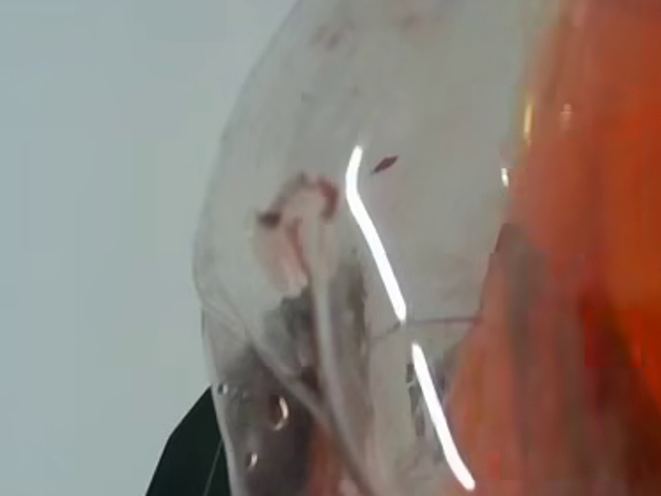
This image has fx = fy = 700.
**Question:** is pixel 211,406 closer than 14 cm to the camera
Reply YES or NO.
**Answer:** YES

**Question:** is pixel 227,470 closer than 3 cm to the camera
Reply YES or NO.
**Answer:** NO

**Question:** is pixel 176,445 closer than 3 cm to the camera
Reply YES or NO.
**Answer:** NO

**Question:** is pixel 186,436 closer than 4 cm to the camera
Reply YES or NO.
**Answer:** NO

**Question:** How far would I have to move to get from pixel 176,445 to pixel 227,470 in a straight line?
**Answer:** I'd say 0.6 cm.

